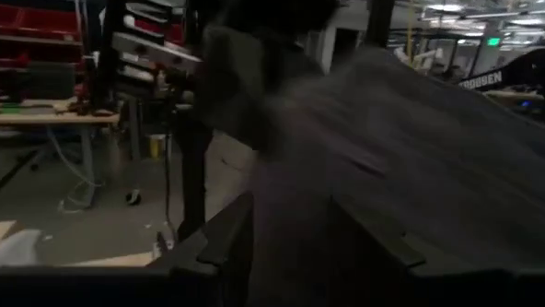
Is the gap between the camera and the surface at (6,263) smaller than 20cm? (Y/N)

N.

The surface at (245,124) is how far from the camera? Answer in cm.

15.3cm.

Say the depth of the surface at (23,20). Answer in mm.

2876mm.

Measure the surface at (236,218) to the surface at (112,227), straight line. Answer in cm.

234.8cm.

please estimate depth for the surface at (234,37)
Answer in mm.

161mm.

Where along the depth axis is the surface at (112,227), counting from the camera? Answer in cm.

208.1cm.

